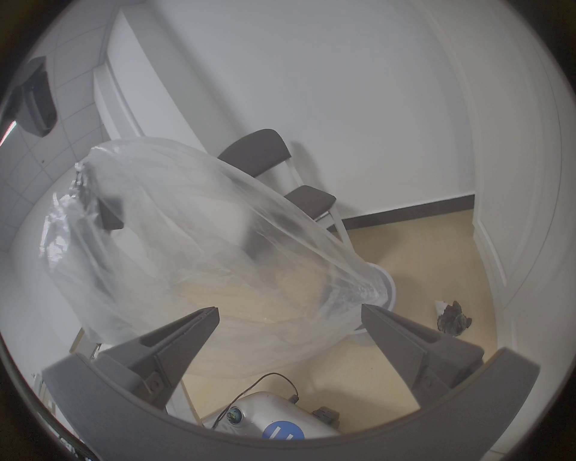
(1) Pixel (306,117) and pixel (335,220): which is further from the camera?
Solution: Pixel (306,117).
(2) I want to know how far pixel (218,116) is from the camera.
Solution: Around 30.3 inches.
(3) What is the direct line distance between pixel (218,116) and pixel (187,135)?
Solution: Around 9.4 inches.
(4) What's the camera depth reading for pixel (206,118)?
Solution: Around 27.9 inches.
